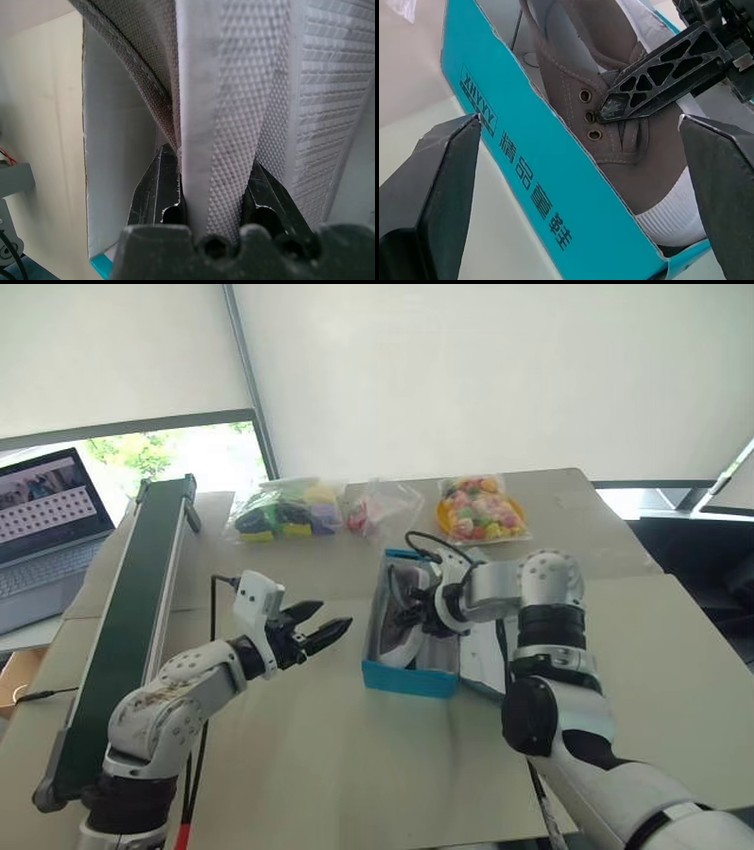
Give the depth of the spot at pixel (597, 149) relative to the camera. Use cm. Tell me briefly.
Measured from the camera, the spot at pixel (597, 149) is 22.4 cm away.
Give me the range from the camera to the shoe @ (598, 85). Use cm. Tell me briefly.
The shoe @ (598, 85) appears at a camera distance of 21.9 cm.
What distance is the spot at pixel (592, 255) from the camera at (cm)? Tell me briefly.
The depth of the spot at pixel (592, 255) is 18.7 cm.
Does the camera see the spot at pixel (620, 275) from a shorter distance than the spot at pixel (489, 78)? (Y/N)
Y.
